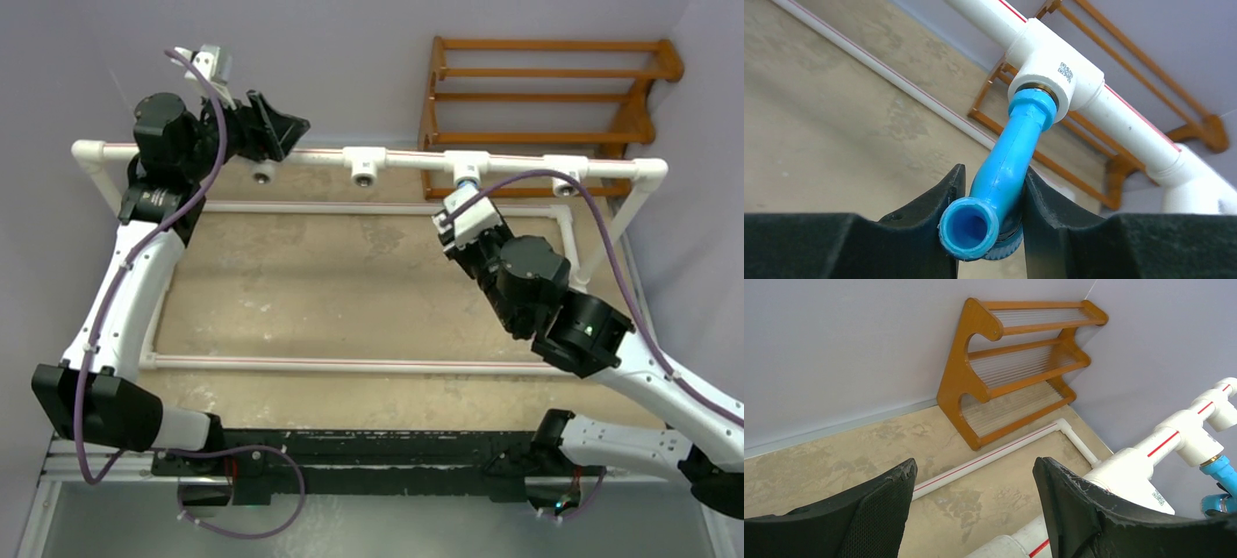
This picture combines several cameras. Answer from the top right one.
Question: Estimate the distance from the fingertips to the white tee fitting located at (1058, 72). Tell me briefly.
Answer: The white tee fitting located at (1058, 72) is 68 mm away.

